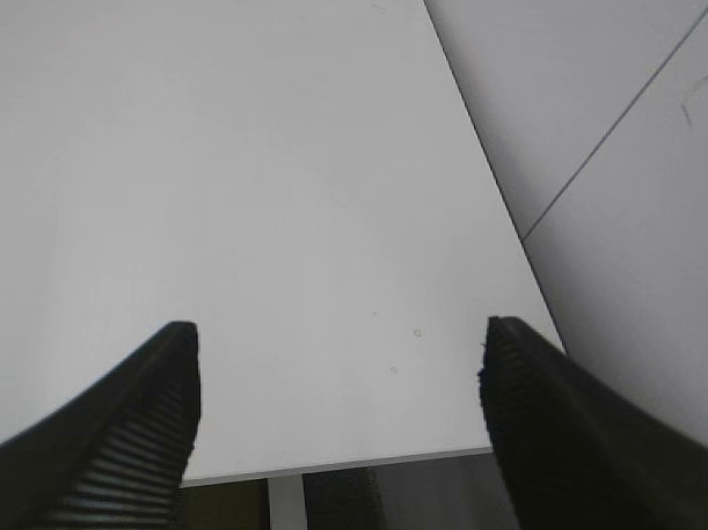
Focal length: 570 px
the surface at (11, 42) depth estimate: 48.2 cm.
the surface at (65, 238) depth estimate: 39.4 cm.
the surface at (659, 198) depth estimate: 37.1 cm.
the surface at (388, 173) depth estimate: 50.8 cm.
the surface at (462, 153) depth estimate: 54.9 cm.
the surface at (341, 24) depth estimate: 61.6 cm.
